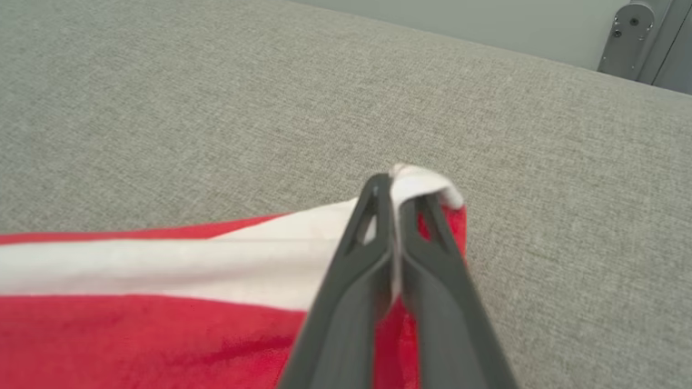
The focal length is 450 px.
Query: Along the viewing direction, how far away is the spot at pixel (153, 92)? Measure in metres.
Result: The depth is 0.231 metres.
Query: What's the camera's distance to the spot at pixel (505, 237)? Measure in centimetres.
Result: Looks like 15.6 centimetres.
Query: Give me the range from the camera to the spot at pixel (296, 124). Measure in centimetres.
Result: 20.3 centimetres.
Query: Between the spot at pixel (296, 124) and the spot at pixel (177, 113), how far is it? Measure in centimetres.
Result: That's roughly 6.1 centimetres.
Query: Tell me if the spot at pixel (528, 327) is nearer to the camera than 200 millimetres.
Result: Yes.
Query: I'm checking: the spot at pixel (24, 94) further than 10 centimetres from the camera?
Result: Yes.
